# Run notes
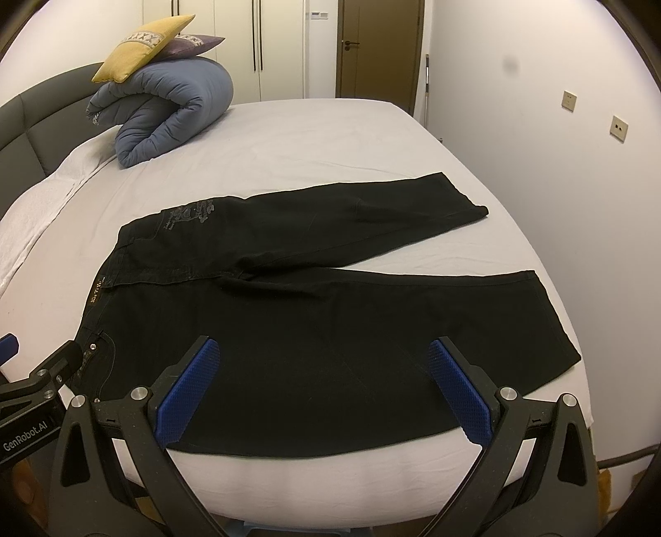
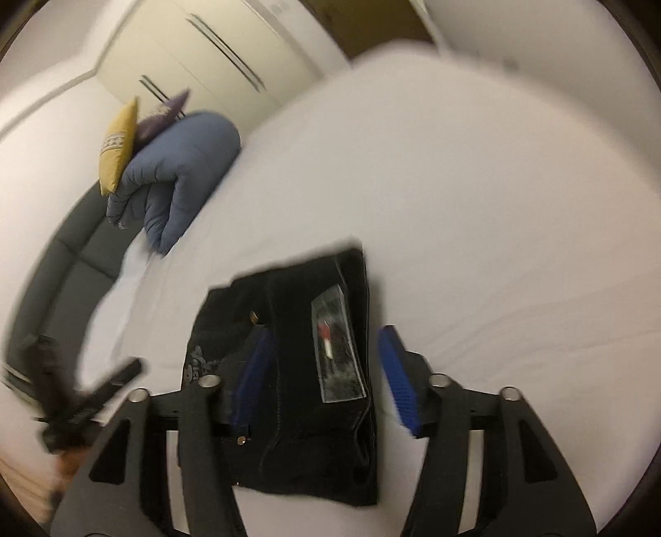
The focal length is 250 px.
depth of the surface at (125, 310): 1160 mm
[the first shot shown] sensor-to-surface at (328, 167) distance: 719 mm
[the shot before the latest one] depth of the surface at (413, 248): 466 mm
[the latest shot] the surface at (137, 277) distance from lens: 1274 mm
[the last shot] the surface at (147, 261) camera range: 1322 mm
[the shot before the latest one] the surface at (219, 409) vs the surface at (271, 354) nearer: The surface at (219, 409)
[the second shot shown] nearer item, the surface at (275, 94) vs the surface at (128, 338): The surface at (128, 338)
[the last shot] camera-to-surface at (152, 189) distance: 925 mm
